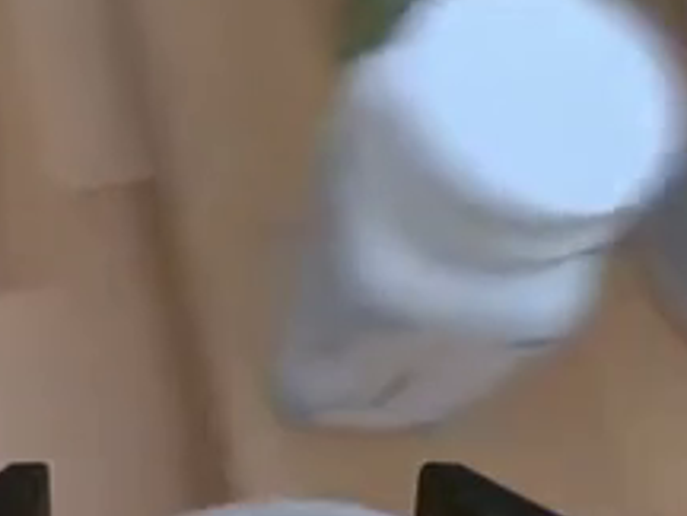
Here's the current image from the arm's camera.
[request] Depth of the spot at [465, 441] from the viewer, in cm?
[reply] ~21.8 centimetres
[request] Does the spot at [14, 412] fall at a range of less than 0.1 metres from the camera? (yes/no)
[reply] No
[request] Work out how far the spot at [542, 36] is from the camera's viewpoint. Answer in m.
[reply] ~0.156 metres
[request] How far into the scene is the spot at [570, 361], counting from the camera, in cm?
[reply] ~23.2 centimetres
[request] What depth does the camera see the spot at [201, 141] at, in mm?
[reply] ~230 millimetres
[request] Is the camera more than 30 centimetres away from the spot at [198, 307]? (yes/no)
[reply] No
